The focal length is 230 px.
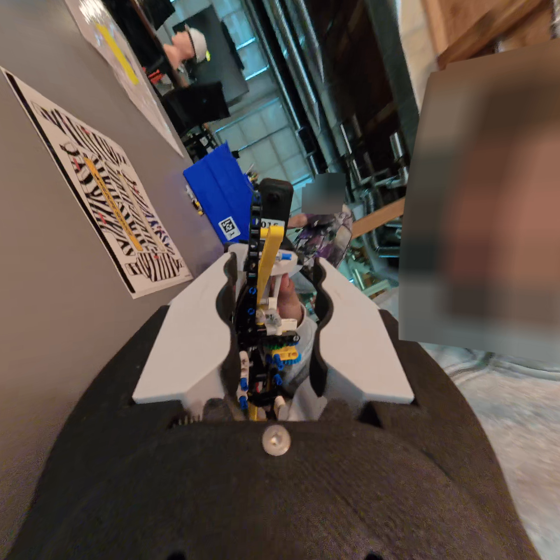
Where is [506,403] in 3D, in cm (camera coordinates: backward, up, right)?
(-19.7, -10.3, 18.9)

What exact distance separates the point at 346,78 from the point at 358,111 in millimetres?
557

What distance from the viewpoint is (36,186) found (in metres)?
0.12

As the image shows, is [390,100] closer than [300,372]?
No

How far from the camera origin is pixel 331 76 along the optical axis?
410.8cm

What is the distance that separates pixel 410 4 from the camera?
201.3cm

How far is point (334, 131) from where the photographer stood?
449.4cm

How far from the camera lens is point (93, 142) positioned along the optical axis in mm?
189

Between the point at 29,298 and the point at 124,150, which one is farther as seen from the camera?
the point at 124,150

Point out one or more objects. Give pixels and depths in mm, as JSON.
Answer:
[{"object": "yellow beam", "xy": [266, 260], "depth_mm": 148}, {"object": "grey table", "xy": [45, 272], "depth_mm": 101}, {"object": "blue box", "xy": [218, 197], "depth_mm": 463}, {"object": "zebra-striped sticker sheet", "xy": [115, 206], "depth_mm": 177}, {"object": "long black beam", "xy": [253, 242], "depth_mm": 147}]

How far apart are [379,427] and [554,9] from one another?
2604 mm

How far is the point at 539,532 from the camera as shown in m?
0.16

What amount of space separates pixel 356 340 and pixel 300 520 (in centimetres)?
4.9

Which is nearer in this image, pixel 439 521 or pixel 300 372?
pixel 439 521

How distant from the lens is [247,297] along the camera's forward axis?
156 millimetres

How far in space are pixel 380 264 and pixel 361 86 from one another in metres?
2.98

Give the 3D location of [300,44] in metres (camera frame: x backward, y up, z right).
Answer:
(-4.260, 4.266, 0.378)

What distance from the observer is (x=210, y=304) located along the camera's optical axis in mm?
93
